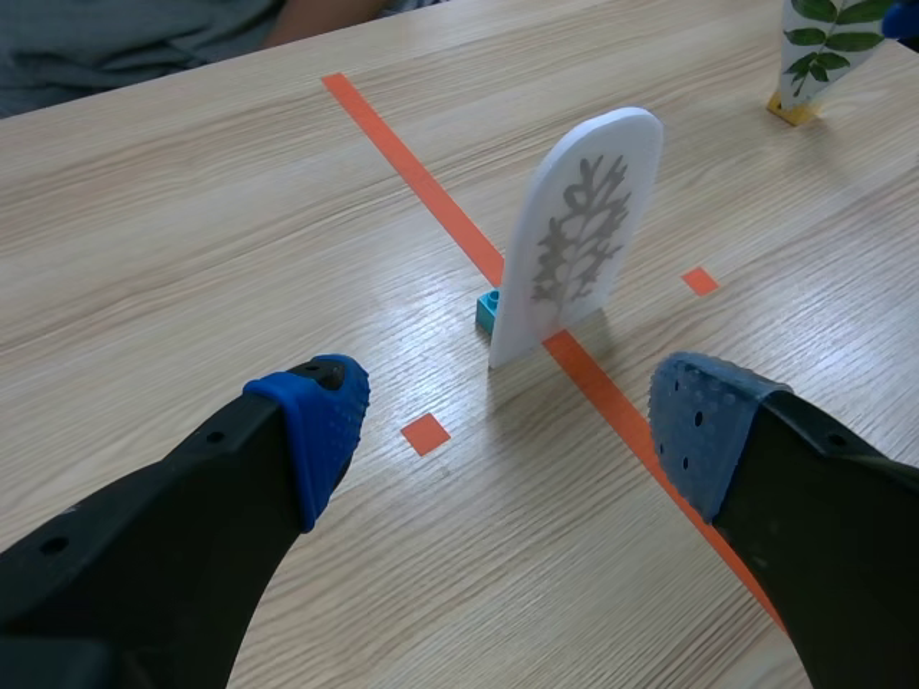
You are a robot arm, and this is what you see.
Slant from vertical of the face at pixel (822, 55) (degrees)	13
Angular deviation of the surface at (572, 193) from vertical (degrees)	3
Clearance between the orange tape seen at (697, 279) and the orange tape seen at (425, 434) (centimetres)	19.0
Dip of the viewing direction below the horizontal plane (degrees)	59
